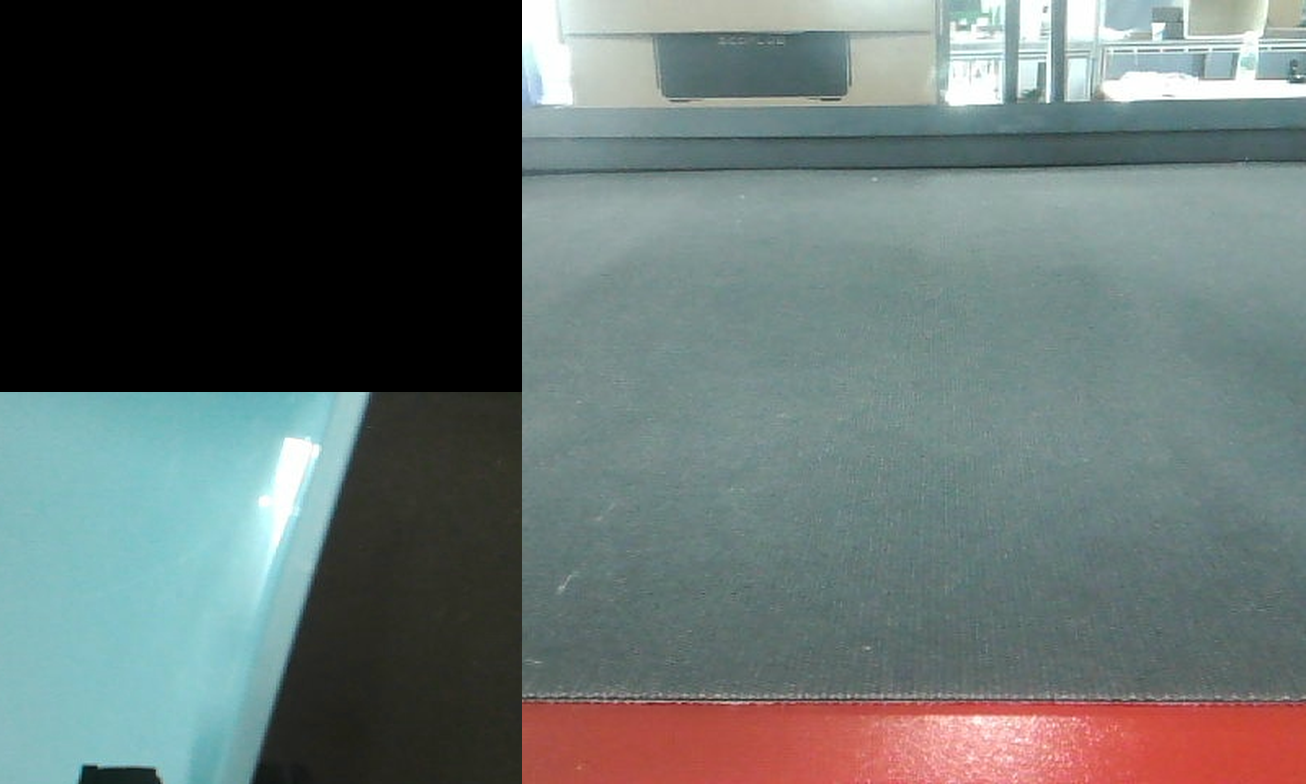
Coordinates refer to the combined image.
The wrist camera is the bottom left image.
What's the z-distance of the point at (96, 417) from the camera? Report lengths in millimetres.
Roughly 202 millimetres.
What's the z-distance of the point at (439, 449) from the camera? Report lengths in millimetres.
Roughly 723 millimetres.
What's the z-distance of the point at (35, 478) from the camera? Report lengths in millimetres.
Roughly 200 millimetres.
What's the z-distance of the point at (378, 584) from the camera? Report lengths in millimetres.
Roughly 616 millimetres.
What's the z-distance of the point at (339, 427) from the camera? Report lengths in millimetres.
Roughly 120 millimetres.
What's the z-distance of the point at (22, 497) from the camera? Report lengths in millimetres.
Roughly 199 millimetres.
